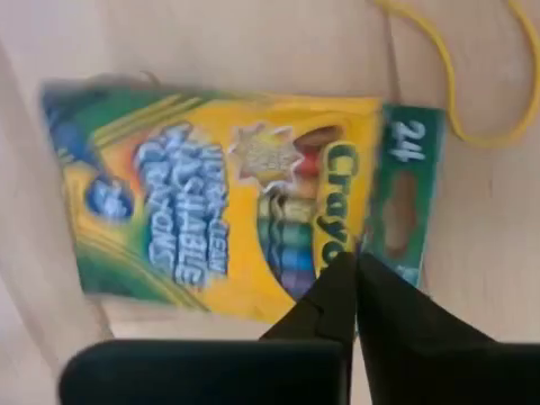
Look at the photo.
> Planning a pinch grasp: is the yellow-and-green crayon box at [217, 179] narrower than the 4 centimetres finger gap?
No
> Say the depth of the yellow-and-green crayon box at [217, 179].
11.2 centimetres
